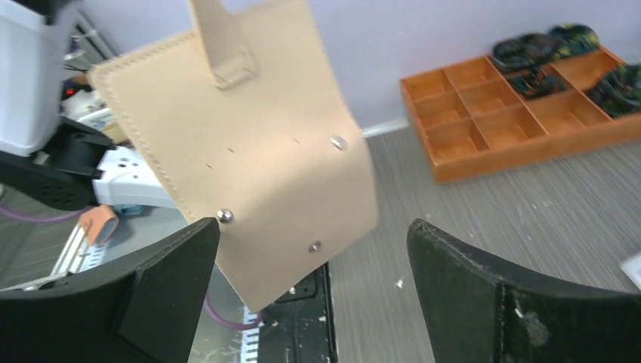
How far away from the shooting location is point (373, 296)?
0.46 meters

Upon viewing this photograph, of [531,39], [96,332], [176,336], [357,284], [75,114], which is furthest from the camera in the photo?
[75,114]

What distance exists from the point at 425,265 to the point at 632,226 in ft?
1.53

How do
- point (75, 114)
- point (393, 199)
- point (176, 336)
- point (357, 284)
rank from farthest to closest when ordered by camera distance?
1. point (75, 114)
2. point (393, 199)
3. point (357, 284)
4. point (176, 336)

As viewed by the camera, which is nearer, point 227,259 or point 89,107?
point 227,259

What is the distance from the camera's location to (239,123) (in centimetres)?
16.4

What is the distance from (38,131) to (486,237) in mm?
562

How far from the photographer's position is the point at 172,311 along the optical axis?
0.10 metres

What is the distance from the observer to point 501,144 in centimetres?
55.5

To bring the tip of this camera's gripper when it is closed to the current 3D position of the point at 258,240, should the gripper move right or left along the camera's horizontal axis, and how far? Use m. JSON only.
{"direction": "left", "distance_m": 0.028}

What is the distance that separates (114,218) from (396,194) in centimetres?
58.7

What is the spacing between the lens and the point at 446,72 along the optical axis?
66.3 cm

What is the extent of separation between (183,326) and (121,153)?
0.37 m

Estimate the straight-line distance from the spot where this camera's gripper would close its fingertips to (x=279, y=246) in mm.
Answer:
41

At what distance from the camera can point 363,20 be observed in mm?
593

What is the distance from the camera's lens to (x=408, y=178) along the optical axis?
0.57 metres

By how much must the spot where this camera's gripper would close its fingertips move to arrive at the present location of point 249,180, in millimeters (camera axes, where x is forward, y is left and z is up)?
(17, 31, 21)

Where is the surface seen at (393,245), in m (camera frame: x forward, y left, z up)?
(0.500, -0.118, -0.091)

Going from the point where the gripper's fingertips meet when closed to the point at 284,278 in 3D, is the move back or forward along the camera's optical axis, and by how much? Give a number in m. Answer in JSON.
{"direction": "forward", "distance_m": 0.042}

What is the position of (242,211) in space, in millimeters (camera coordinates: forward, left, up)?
(166, 38, -13)

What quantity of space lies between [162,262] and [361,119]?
2.294 ft

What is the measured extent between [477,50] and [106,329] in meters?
0.75

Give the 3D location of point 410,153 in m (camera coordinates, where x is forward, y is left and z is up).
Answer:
(0.609, -0.174, 0.059)

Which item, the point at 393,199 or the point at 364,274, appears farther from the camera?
the point at 393,199

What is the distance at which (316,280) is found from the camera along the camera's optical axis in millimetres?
496

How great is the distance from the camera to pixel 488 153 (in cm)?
50.0
